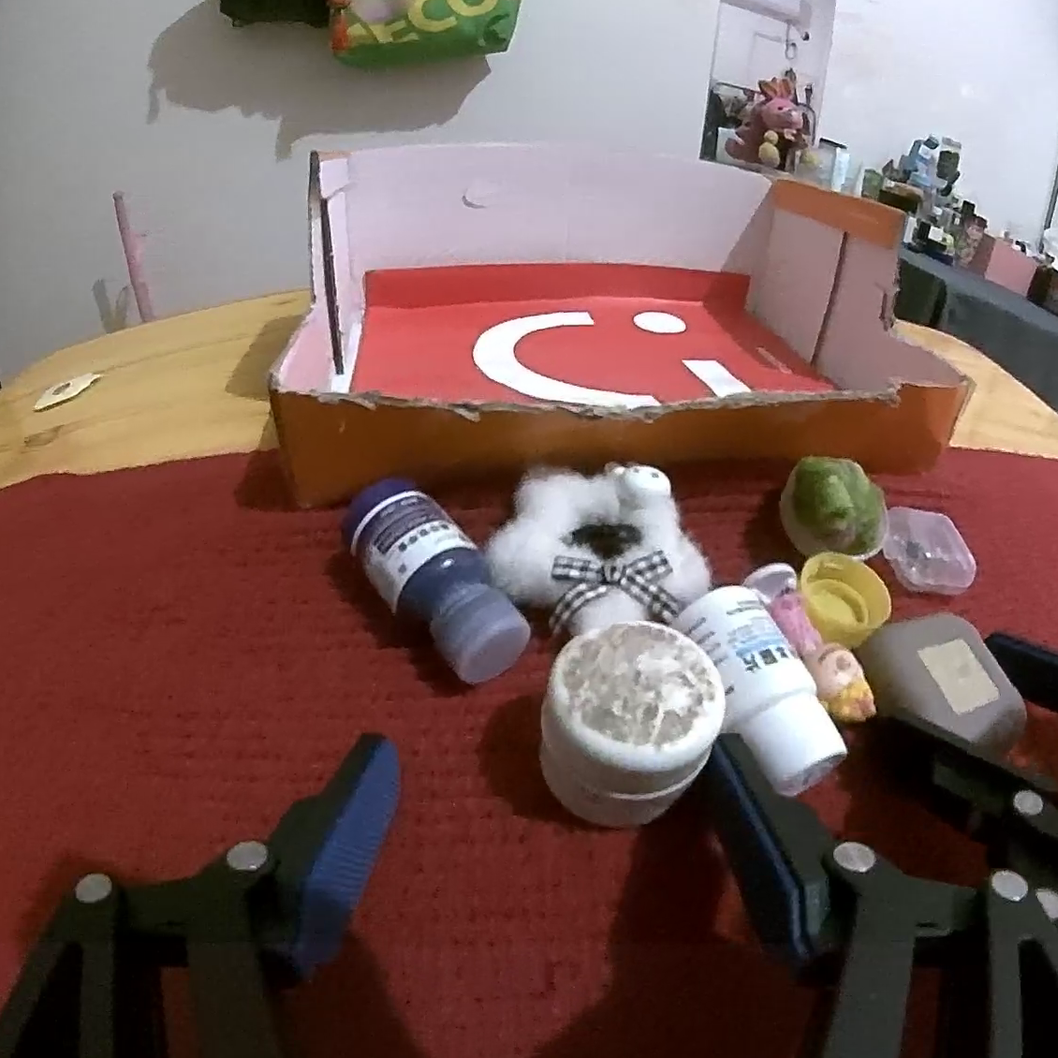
More than 30 mm wide: is that true of the cap located at <478, 628>?
(A) No
(B) Yes
A
Straight-line distance, the white plush toy located at <593, 549> to the cap located at <478, 628>?
(A) 43 mm
(B) 24 mm
(C) 79 mm
A
Is the purple bottle's width under 13 mm?
(A) No
(B) Yes
A
